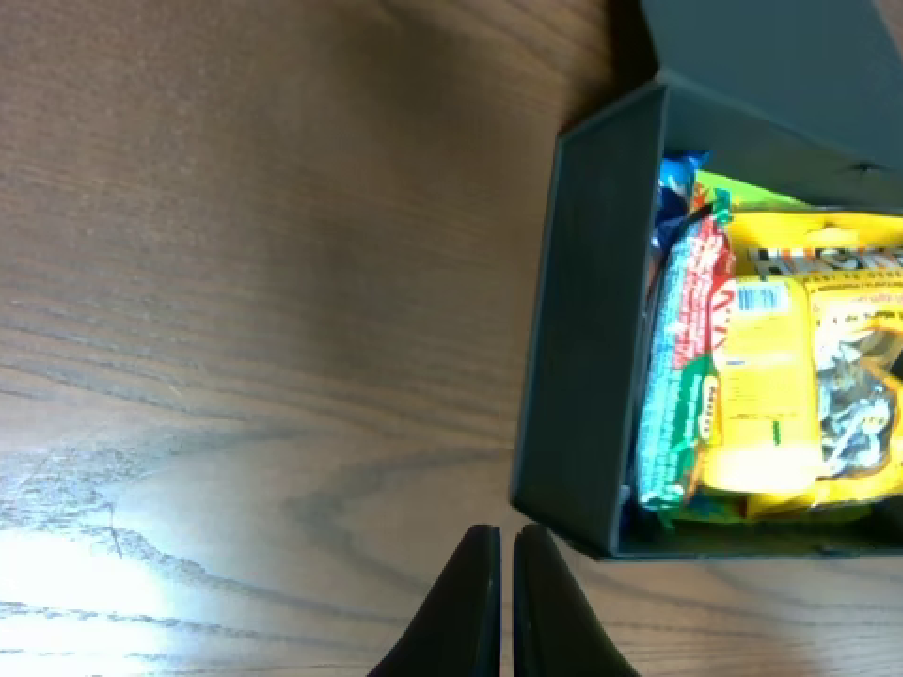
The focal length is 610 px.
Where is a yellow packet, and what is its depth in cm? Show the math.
Position in the image: (847, 252)
Endpoints: (838, 213), (859, 500)
Size in pixels = sqrt((859 - 838)^2 + (500 - 213)^2) = 288 px
Physical size ≈ 14.3 cm
Depth = focal length * physical size / size in pixels = 610 * 14.3 / 288 = 30.3 cm
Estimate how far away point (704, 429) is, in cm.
25.4
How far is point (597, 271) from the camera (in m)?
0.255
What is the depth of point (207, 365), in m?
0.239
